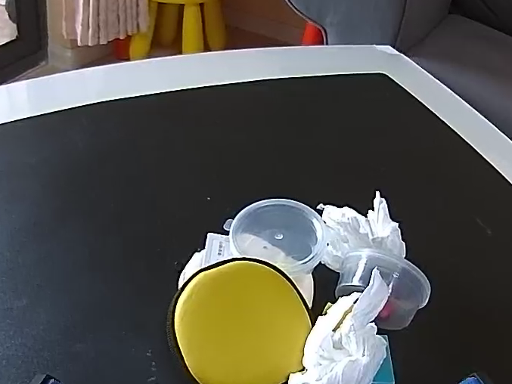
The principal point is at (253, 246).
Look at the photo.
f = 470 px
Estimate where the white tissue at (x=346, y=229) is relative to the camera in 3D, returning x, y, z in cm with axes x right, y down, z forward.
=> (5.5, -1.6, 29.8)
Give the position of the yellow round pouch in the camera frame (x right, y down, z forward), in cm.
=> (-1.2, 3.2, 23.0)
